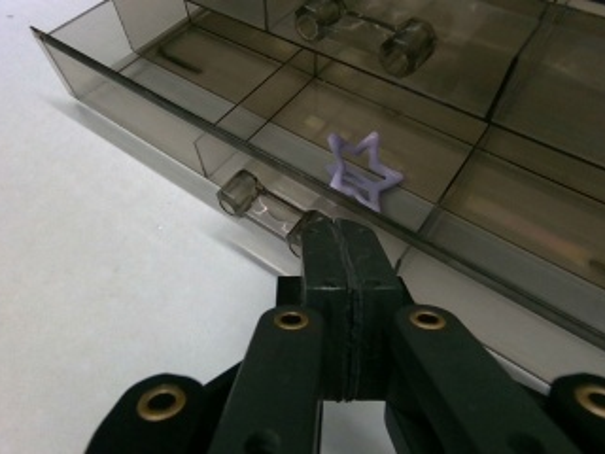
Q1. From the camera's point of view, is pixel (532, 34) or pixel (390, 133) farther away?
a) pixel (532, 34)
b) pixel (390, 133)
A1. b

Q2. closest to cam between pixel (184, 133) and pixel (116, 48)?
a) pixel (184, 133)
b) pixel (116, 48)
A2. a

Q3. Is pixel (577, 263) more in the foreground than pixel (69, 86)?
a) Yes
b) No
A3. a

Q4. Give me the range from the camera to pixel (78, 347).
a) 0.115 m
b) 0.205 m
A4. a

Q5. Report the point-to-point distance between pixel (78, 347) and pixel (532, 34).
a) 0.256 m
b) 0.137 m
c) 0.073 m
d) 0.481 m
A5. b

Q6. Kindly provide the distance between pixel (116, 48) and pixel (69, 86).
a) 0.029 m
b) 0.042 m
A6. a

